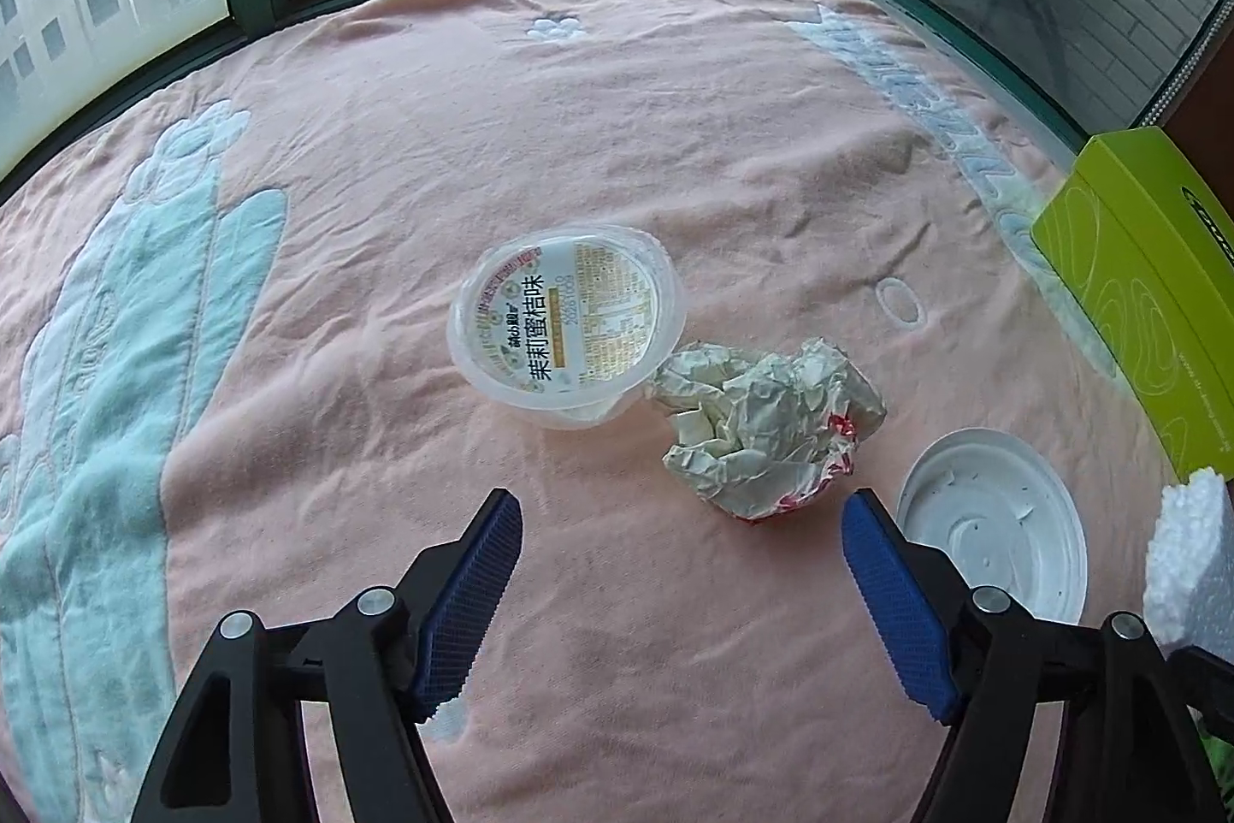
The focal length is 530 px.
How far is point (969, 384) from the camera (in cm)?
20.3
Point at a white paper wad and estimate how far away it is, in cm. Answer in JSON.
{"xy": [770, 429], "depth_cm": 12.4}
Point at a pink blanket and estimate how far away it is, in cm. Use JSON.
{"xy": [685, 707], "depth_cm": 12.7}
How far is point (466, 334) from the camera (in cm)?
14.0
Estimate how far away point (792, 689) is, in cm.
13.4
